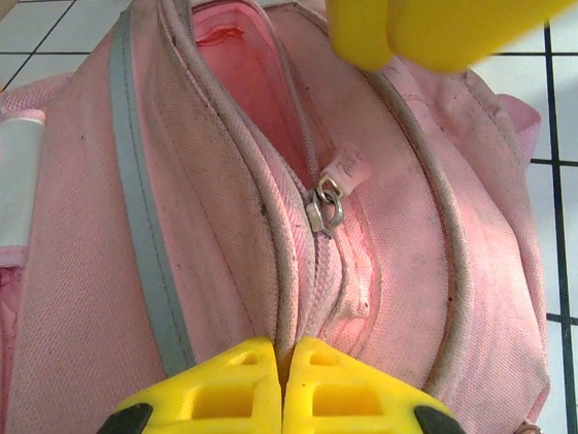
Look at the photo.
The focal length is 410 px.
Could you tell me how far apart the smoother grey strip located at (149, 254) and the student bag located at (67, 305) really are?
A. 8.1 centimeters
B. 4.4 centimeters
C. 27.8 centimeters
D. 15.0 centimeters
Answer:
B
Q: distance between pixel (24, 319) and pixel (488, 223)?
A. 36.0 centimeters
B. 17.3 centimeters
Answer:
B
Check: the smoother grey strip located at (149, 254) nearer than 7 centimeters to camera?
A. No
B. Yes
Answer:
A
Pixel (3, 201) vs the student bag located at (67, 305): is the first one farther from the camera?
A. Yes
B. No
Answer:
A
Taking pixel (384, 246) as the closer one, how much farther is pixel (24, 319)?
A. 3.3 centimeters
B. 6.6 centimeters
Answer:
A
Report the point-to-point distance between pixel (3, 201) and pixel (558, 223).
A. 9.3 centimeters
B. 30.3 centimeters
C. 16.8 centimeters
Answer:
B
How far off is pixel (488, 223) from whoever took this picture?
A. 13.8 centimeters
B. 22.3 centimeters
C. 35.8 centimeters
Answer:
A
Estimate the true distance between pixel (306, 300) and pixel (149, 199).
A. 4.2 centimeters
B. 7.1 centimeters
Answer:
B
